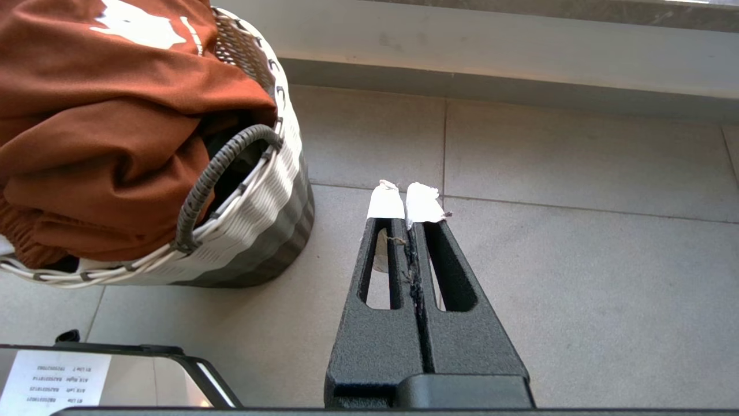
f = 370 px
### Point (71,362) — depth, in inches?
15.3 in

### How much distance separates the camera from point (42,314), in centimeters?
65.2 cm

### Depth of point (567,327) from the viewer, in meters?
0.662 m

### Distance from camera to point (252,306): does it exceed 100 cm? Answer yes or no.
No

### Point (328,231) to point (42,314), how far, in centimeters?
51.9 cm

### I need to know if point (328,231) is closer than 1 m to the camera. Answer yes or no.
Yes

